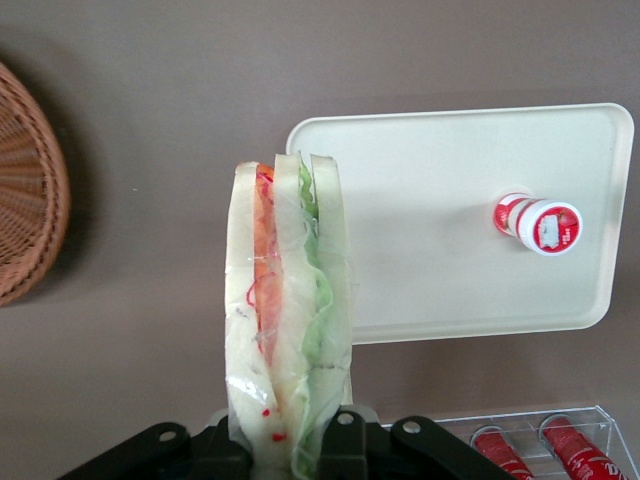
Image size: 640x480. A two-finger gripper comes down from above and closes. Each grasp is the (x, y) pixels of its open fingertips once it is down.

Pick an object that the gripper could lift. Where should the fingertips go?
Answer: [[521, 256], [555, 188]]

